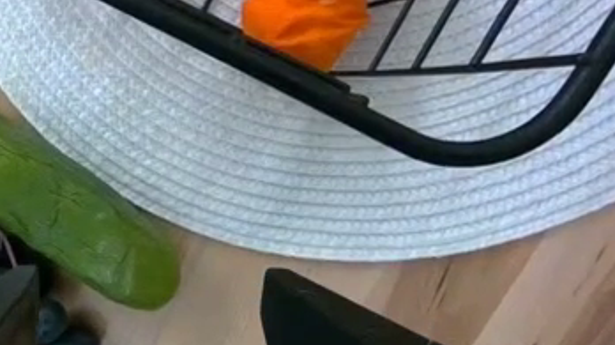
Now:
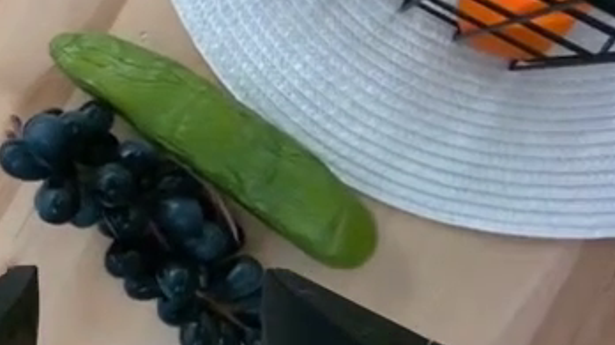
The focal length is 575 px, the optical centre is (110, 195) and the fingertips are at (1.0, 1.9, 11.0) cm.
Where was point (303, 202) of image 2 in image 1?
[89, 244]
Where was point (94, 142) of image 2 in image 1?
out of view
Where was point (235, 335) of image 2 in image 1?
out of view
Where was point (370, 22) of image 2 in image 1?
[166, 40]
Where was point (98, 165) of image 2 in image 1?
out of view
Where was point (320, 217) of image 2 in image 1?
[109, 259]
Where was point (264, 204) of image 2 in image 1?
[51, 248]
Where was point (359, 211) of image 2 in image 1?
[154, 249]
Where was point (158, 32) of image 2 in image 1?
out of view
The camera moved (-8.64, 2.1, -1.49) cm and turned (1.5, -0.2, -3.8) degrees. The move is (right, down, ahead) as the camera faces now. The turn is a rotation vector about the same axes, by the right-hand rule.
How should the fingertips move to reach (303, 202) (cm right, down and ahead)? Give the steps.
In image 1: (89, 244)
Lens distortion: small
Corrected for the turn = (89, 244) rotated by (-1.5, 0.2, 3.8) degrees = (87, 258)
Shift in x = 87 - 303 = -216 px
Pixels from centre = 87 - 110 = -23 px
Depth = (focal length * move right - pixels from centre * move ahead) / shift = (575 * (-8.64) - (-23) * (-1.49)) / (-216) = (-4968 - 34.27) / (-216) = -5002.27 / (-216) = 23.2 cm
Right of the camera = (x - centre x) * depth / focal length = (303 - 110) * 23.2 / 575 = 7.8 cm
Down from the camera = (y - centre y) * depth / focal length = (202 - 195) * 23.2 / 575 = 0.3 cm
From the fingertips = (right, down, depth) - fingertips = (7.8, 0.3, 23.2) - (1.0, 1.9, 11.0) = (6.8, -1.6, 12.2) cm
Between the fingers? no
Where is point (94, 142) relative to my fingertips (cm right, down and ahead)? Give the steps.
In image 1: out of view, so can't triangulate
Depth by eye ≈ 23.8 cm
Right of the camera = (x - centre x) * depth / focal length = (94 - 110) * 23.8 / 575 = -0.7 cm
Down from the camera = (y - centre y) * depth / focal length = (142 - 195) * 23.8 / 575 = -2.2 cm
From the fingertips = (right, down, depth) - fingertips = (-0.7, -2.2, 23.8) - (1.0, 1.9, 11.0) = (-1.7, -4.1, 12.8) cm
Between the fingers? no
